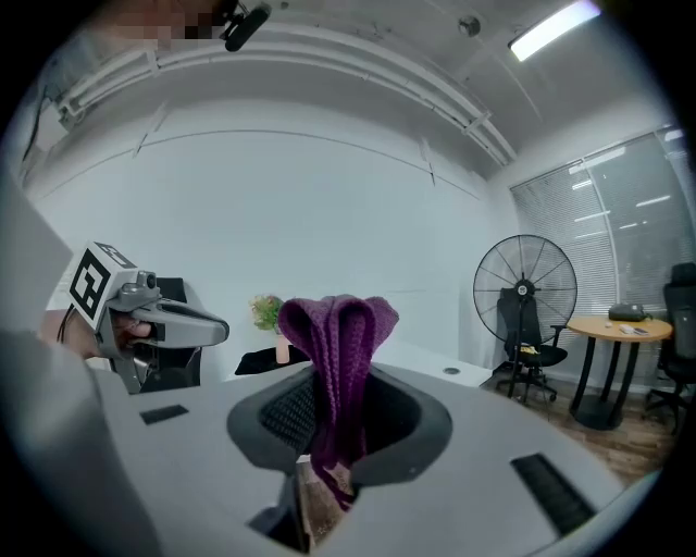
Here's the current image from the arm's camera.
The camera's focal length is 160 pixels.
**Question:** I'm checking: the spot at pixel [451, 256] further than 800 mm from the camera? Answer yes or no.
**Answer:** yes

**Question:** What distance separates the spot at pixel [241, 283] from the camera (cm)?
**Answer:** roughly 72.9 cm

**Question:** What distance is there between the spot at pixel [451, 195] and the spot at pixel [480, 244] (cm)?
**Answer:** roughly 59.8 cm

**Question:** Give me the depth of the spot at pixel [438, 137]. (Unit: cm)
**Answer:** roughly 147.5 cm

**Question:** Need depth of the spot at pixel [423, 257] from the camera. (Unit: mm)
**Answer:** roughly 1131 mm

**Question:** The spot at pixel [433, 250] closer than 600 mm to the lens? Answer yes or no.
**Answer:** no

